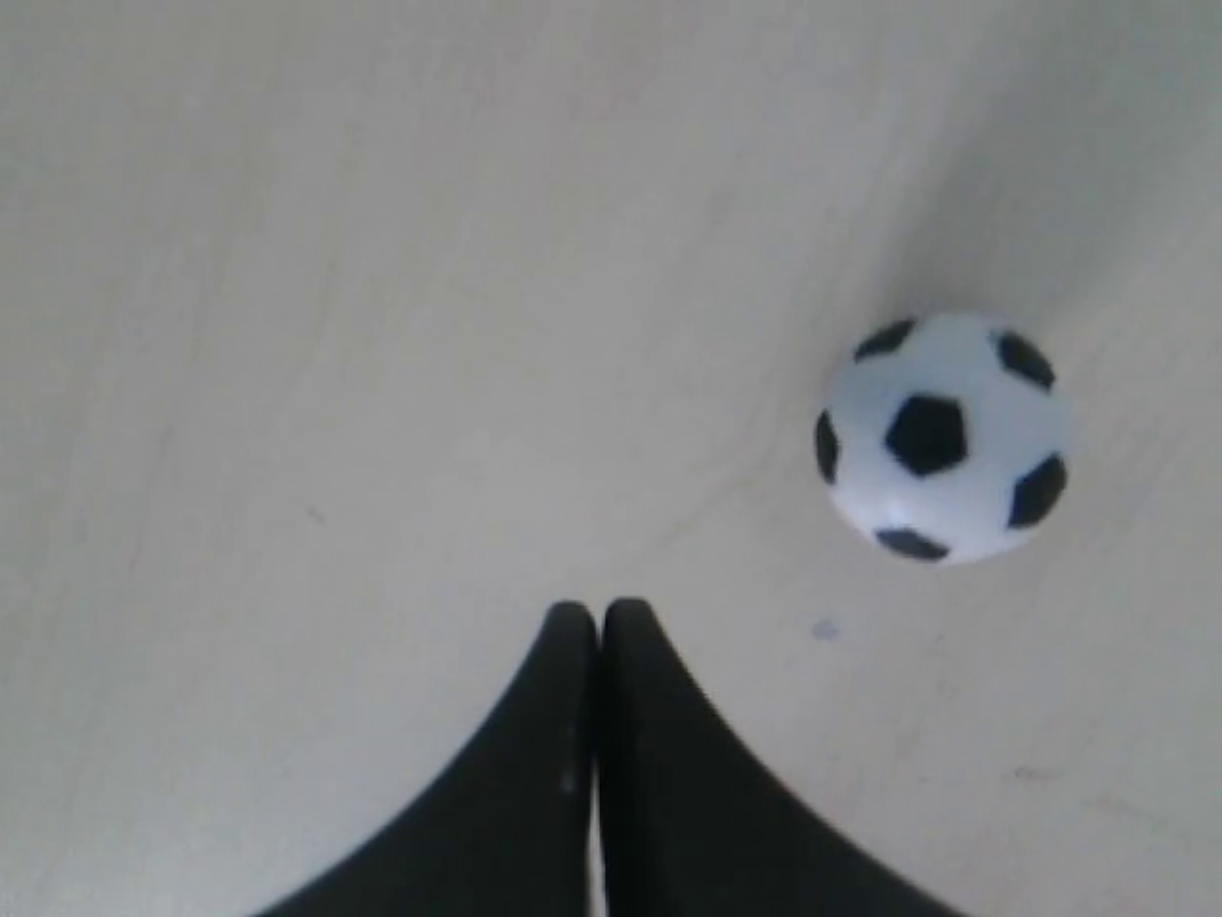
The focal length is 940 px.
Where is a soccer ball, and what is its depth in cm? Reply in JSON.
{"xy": [940, 430], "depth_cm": 12.3}
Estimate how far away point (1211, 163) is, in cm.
14.1
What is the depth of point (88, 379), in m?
0.158
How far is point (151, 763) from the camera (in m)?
0.184
